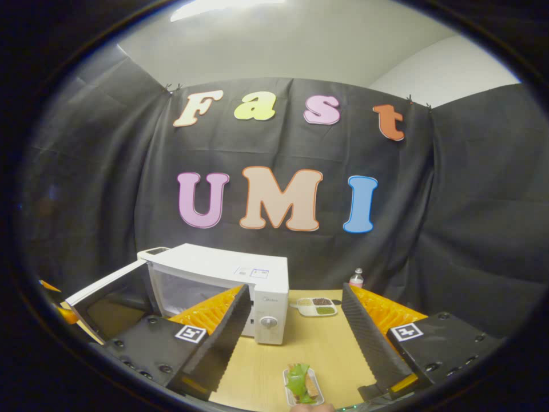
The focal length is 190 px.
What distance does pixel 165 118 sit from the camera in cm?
85.8

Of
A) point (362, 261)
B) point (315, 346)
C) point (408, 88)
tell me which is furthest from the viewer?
point (408, 88)

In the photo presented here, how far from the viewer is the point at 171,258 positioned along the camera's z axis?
499 mm

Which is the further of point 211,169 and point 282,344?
point 211,169

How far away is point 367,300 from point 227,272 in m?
0.439

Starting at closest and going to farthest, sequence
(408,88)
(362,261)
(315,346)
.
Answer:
(315,346)
(362,261)
(408,88)

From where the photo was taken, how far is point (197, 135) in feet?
2.822

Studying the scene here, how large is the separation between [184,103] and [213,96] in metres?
0.202

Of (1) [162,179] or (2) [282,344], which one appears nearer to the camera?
(2) [282,344]

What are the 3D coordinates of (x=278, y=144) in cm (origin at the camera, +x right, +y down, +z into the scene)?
(1.5, -34.0, 84.8)

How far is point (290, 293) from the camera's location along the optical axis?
783 mm

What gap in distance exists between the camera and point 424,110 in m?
0.745

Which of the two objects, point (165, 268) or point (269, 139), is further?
point (269, 139)

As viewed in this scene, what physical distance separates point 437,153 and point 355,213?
0.697 meters

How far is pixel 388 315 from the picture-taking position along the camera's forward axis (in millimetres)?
78

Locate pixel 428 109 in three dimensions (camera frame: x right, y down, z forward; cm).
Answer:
(102.1, -78.3, 73.1)

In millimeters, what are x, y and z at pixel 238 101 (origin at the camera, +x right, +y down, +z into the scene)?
(-220, -661, 859)

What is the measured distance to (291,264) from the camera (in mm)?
834

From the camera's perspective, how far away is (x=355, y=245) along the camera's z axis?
2.691ft

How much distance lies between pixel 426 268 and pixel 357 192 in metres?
0.628

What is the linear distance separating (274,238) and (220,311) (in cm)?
74.6

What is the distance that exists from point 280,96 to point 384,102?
24.96 inches

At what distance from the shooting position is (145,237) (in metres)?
0.831
